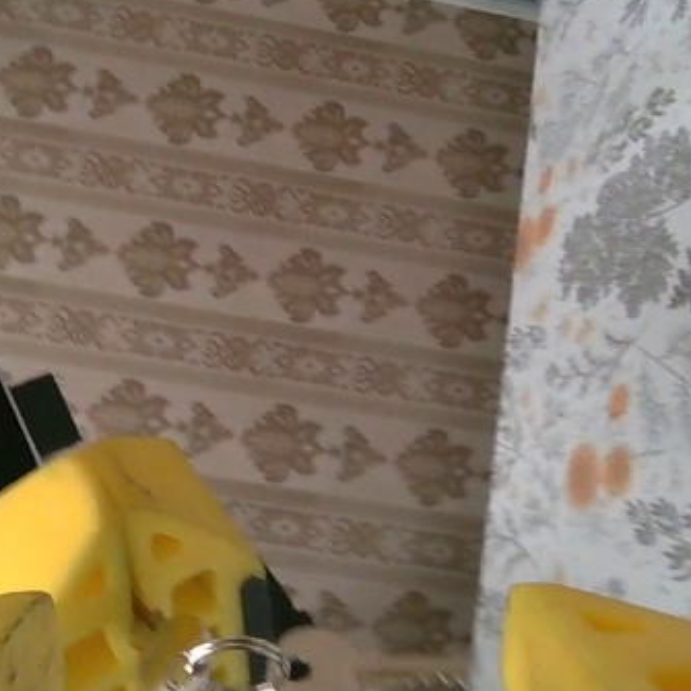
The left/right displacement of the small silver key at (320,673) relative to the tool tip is 1 cm to the right.
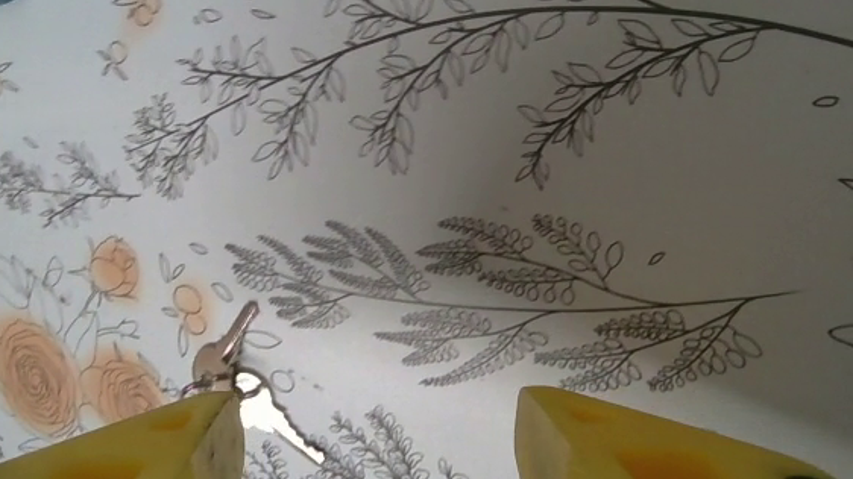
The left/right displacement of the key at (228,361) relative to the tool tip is 4 cm to the left.
